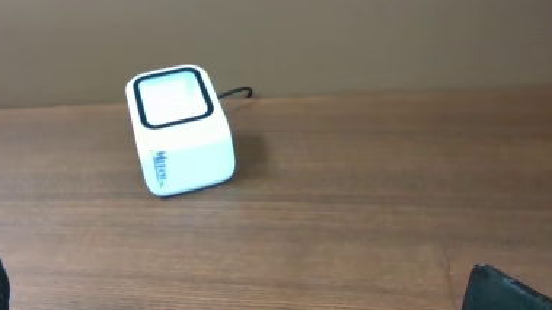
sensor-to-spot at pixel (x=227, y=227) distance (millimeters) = 408
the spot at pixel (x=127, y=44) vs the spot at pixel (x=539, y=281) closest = spot at pixel (x=539, y=281)
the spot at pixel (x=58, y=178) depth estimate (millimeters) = 496
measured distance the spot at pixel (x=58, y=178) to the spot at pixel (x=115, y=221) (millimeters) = 120
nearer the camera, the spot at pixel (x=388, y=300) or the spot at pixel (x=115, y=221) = spot at pixel (x=388, y=300)
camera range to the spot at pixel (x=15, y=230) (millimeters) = 424
